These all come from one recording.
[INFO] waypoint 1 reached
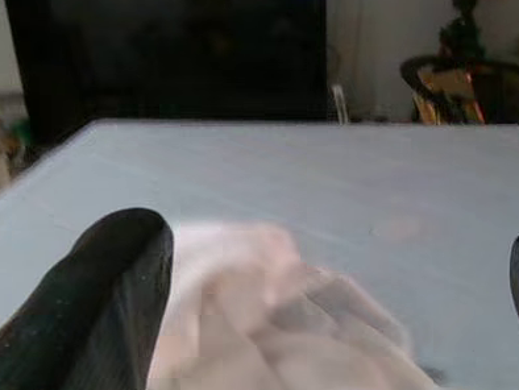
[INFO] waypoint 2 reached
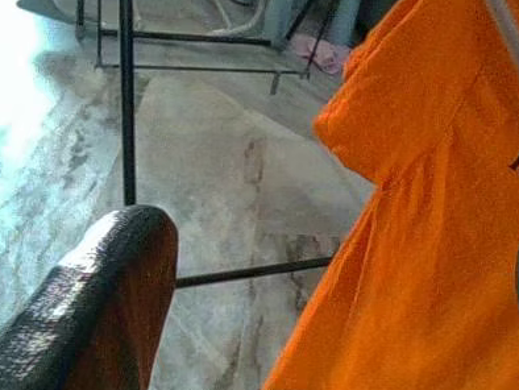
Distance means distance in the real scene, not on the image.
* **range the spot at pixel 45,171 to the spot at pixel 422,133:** 837 mm
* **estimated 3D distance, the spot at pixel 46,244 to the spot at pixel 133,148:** 289 mm
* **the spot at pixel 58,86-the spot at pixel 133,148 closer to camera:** the spot at pixel 133,148
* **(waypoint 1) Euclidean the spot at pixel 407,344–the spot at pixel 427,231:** 168 mm
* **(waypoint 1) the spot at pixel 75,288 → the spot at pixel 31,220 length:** 425 mm
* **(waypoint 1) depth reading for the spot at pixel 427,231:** 425 mm
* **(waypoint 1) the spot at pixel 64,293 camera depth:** 70 mm
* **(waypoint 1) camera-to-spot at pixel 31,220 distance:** 462 mm
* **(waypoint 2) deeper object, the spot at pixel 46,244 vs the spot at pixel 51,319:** the spot at pixel 46,244
